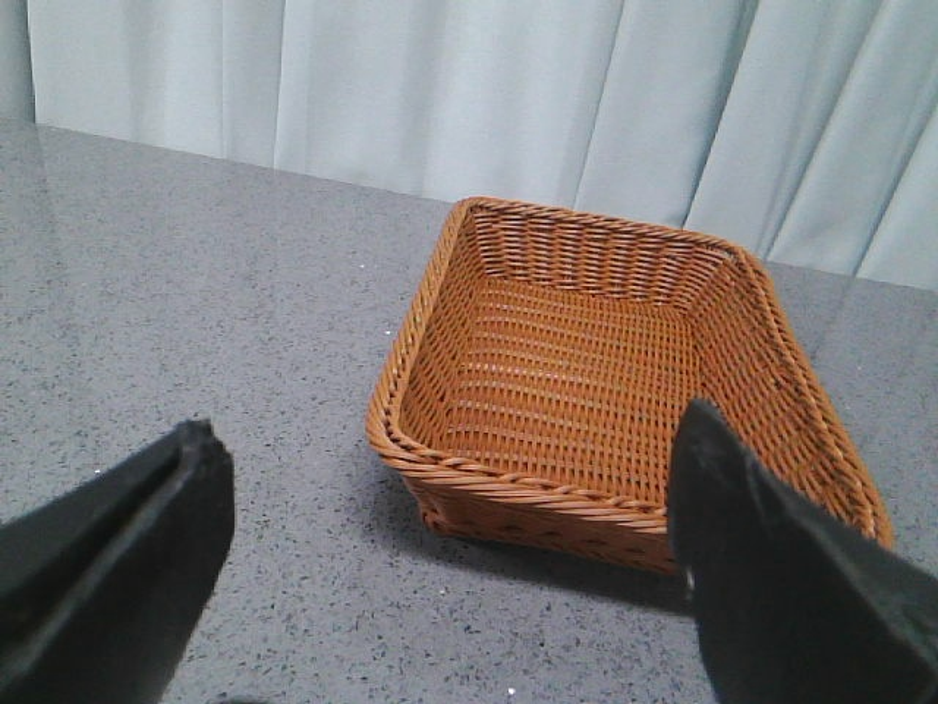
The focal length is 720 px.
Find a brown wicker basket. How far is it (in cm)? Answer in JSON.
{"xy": [614, 368], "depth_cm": 50.5}
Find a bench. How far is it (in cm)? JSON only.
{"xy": [176, 338], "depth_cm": 47.4}
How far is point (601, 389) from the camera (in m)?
0.480
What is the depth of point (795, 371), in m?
0.431
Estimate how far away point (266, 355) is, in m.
0.473
